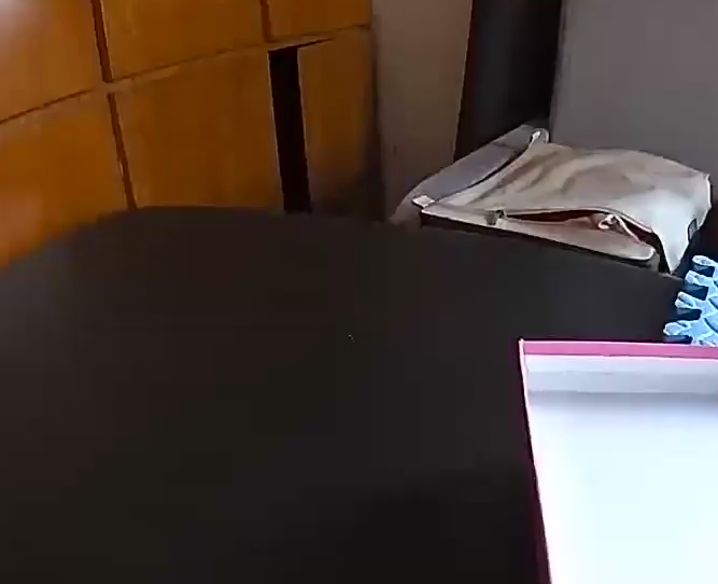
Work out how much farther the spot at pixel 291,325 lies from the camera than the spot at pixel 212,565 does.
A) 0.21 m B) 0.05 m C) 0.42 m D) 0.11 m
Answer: A
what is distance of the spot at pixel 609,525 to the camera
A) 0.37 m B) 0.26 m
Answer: B
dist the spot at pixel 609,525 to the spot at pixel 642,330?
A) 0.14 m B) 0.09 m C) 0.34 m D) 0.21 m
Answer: D
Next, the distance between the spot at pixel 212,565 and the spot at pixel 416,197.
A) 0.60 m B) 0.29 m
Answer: A
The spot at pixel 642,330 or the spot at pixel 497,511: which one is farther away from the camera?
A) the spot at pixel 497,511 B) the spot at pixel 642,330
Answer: B
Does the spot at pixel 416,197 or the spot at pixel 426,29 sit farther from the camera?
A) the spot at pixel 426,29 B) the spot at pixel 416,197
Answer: A
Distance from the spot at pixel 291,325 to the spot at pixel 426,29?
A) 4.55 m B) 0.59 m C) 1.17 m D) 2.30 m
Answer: C
